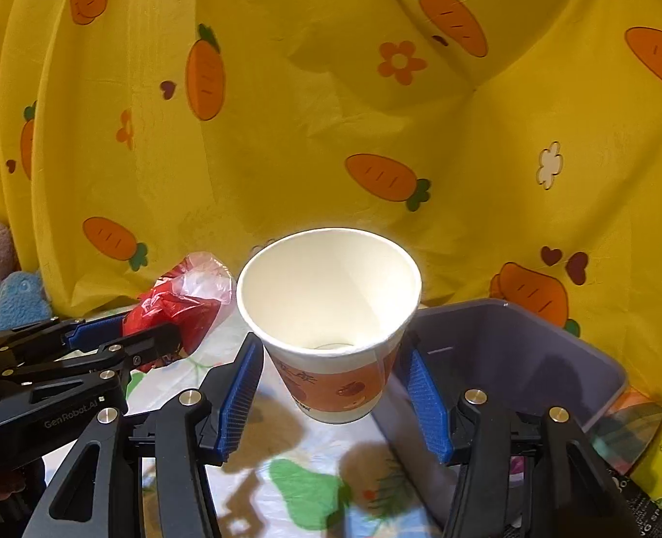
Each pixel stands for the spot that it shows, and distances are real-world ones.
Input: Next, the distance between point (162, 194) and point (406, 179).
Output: 429 millimetres
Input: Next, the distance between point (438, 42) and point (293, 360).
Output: 534 millimetres
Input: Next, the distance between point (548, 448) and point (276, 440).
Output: 260 millimetres
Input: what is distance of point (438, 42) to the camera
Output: 374 millimetres
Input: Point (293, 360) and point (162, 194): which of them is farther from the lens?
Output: point (162, 194)
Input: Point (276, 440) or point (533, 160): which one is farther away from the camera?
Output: point (533, 160)
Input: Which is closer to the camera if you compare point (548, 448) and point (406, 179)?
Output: point (548, 448)
